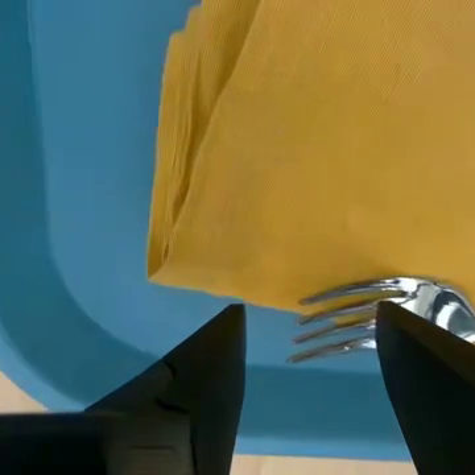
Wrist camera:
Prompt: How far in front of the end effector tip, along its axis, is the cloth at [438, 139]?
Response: 0.015 m

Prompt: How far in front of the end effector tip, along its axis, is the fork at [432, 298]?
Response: 0.020 m

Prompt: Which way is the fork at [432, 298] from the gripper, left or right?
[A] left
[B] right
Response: B

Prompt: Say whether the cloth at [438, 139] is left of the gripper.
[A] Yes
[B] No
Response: B

